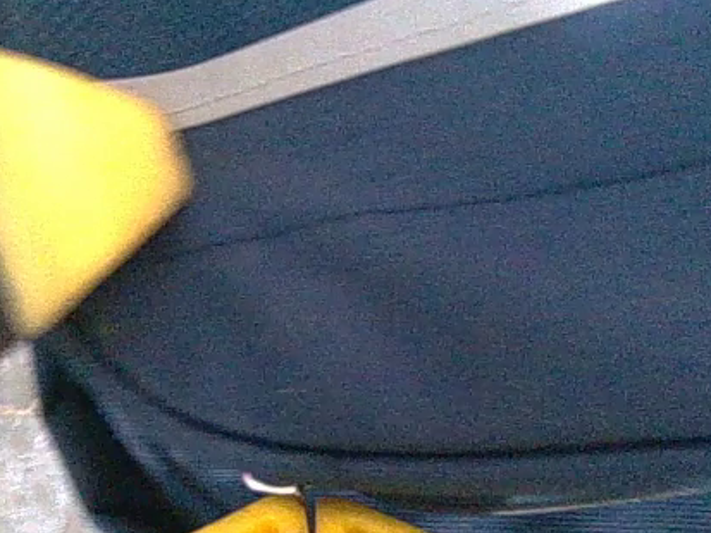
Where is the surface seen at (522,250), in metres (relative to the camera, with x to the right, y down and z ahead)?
(0.024, -0.002, 0.098)

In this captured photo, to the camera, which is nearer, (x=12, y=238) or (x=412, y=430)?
(x=12, y=238)

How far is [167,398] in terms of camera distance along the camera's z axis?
0.351 ft

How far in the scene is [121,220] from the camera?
3.64 inches

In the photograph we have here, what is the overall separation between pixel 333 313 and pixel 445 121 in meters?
0.034

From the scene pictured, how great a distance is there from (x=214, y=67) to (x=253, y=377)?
5.3 cm

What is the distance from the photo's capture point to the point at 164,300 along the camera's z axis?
0.111 m

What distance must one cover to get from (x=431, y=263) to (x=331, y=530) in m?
0.041

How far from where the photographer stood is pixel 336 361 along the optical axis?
102 millimetres

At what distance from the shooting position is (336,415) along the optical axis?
0.329ft

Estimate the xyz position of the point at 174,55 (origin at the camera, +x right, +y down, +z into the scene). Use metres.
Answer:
(-0.031, -0.036, 0.115)

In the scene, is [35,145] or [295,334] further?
[295,334]

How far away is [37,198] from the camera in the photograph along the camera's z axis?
7.8 centimetres

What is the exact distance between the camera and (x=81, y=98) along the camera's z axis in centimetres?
9.0

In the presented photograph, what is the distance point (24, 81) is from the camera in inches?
3.15

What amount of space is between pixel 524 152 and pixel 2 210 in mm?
71

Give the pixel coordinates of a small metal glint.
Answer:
[260, 487]
